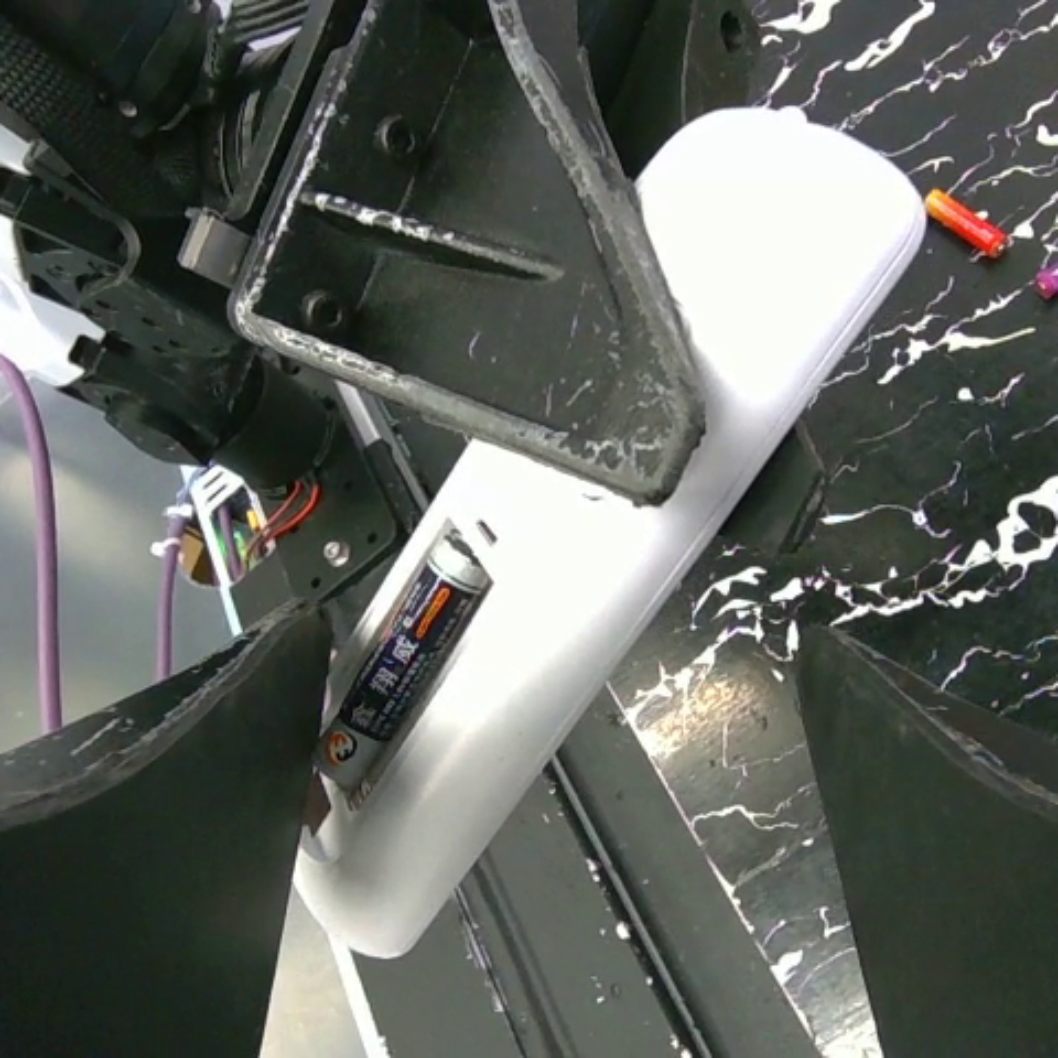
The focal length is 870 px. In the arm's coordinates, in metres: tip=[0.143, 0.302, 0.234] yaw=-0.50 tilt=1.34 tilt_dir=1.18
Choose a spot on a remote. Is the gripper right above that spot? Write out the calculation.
Remote: pixel (776, 287)
Going straight down, the gripper lands at: (575, 650)
Offset right in the image ≈ 0.049 m
Offset up in the image ≈ 0.027 m
Image right, in the arm's axes = (cos(yaw), sin(yaw)) = (cos(-0.50), sin(-0.50)) = (0.878, -0.479)
Image up, in the arm's axes = (-sin(yaw), cos(yaw)) = (0.479, 0.878)
Move = offset right · image right + offset up · image up = 0.049 · (0.878, -0.479) + 0.027 · (0.479, 0.878) = (0.056, 0.000) m
Target = tip + move = (0.143, 0.302) + (0.056, 0.000) = (0.199, 0.302) m
Length of the move = √(0.056² + 0.000²) = 0.056 m
Lined up (within 0.02 m)? 0.056 ≥ 0.02, so no
